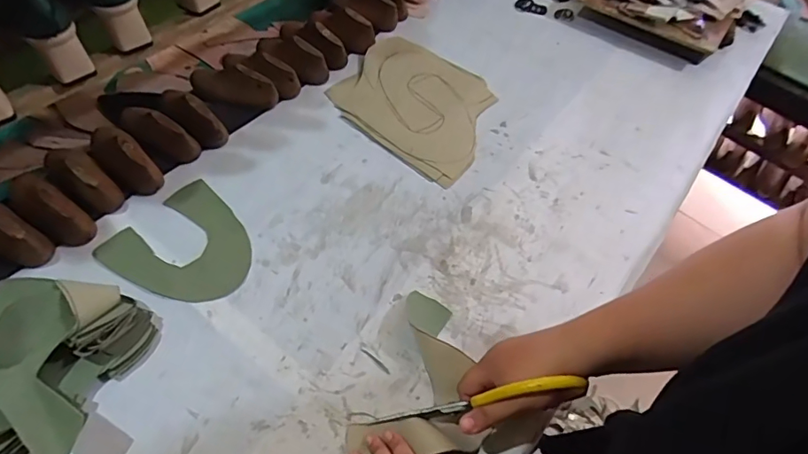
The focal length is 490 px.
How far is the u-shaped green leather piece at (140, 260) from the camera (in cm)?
60.5
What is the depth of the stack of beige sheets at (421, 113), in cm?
77.1
